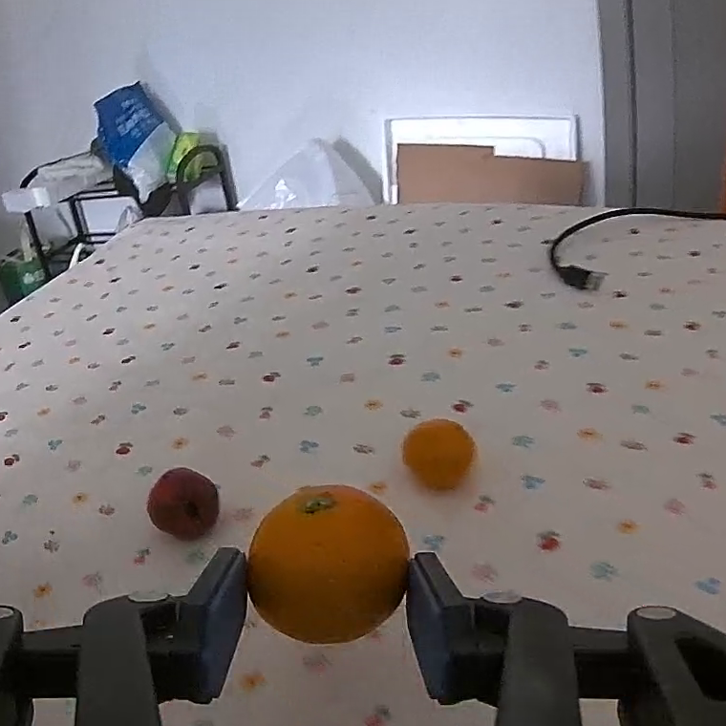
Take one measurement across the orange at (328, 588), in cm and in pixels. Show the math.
Actual size ~ 3.0 cm
Edges: (328, 486), (328, 644)
Size in the image = 644 - 486 = 158 px
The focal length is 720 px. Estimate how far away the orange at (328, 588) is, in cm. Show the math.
Distance from the camera = focal length * actual size / size in the image = 720 * 3.0 / 158 = 13.7 cm
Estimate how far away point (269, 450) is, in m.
0.282
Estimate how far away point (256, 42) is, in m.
1.661
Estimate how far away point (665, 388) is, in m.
0.271
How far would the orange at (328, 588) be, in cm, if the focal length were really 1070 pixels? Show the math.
Distance from the camera = focal length * actual size / size in the image = 1070 * 3.0 / 158 = 20.3 cm
